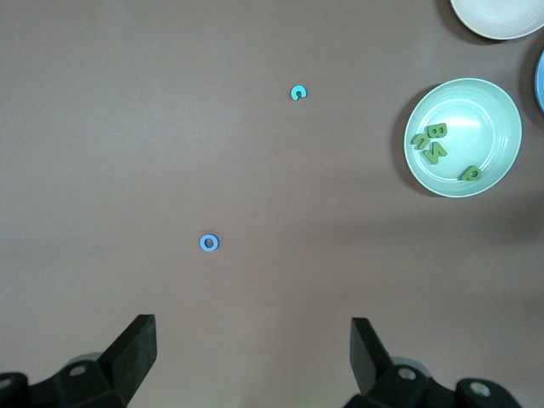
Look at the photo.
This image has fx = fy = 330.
Query: distance from camera to pixel (x=174, y=268)?
a: 13 inches
b: 25 inches
c: 48 inches
Result: b
Query: distance camera pixel (x=167, y=263)
a: 13 inches
b: 25 inches
Result: b
Query: Along the viewing direction, how far away is the green plate at pixel (x=486, y=119)?
a: 8 inches
b: 13 inches
c: 22 inches
Result: c
Query: In this picture, how far from the camera is pixel (x=488, y=260)?
a: 9 inches
b: 41 inches
c: 14 inches
d: 24 inches
Result: d
Query: the depth at pixel (x=119, y=253)?
a: 52 inches
b: 12 inches
c: 109 inches
d: 25 inches
Result: d
Query: How far do you reckon pixel (x=119, y=253) is from the green plate at pixel (x=486, y=119)?
a: 28 inches
b: 54 inches
c: 14 inches
d: 7 inches
Result: a
Query: Depth of pixel (x=96, y=322) from the viewer?
a: 93 inches
b: 60 inches
c: 39 inches
d: 25 inches
Result: d
Query: Where along the depth axis is pixel (x=64, y=84), counting from the camera?
a: 23 inches
b: 10 inches
Result: a
